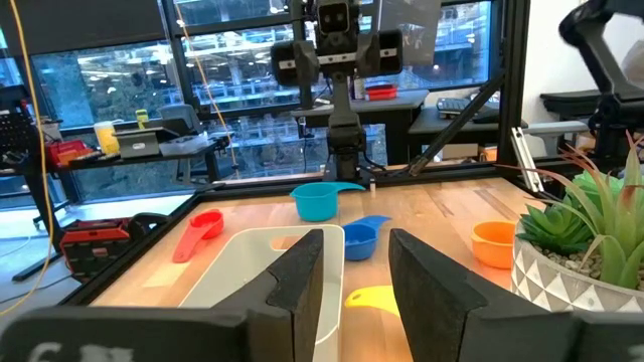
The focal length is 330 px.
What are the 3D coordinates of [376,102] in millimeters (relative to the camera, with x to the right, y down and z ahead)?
(206, -326, 1296)

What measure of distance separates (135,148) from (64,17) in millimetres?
2126

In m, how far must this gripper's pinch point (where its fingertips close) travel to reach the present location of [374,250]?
0.400

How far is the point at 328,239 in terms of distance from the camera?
0.410 meters

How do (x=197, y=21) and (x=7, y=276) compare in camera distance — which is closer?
(x=7, y=276)

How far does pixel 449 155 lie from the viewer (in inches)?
40.27

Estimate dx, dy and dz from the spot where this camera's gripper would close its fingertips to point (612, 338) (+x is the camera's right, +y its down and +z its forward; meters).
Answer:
(0.021, -0.002, -0.074)

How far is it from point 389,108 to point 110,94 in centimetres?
335.1

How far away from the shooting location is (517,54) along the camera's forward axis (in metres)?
0.666

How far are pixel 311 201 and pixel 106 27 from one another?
11.587ft

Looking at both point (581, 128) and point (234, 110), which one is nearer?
point (581, 128)

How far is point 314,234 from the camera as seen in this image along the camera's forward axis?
0.333 feet

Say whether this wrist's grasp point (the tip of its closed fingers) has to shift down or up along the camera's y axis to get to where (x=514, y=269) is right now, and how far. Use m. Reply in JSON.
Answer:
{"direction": "down", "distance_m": 0.047}

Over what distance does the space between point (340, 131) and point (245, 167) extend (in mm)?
2946

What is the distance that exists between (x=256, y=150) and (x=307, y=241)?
11.437ft

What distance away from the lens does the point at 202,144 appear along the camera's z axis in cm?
208.9

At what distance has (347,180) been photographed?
2.498 ft

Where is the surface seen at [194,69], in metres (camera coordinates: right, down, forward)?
(-1.314, -1.149, 3.265)

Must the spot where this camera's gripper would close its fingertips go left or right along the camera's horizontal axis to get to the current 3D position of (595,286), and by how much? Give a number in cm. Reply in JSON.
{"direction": "right", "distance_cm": 15.4}

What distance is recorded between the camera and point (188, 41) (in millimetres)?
3143

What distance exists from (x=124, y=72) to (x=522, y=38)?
3678 millimetres

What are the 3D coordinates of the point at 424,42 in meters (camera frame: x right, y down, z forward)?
(0.405, -0.577, 1.325)

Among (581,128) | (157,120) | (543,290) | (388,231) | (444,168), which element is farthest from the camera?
(157,120)

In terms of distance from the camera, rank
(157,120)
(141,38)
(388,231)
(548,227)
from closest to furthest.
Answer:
(548,227), (388,231), (157,120), (141,38)

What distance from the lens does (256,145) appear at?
11.383 feet

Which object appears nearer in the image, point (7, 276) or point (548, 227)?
point (548, 227)

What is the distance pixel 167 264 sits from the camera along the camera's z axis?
52.1cm
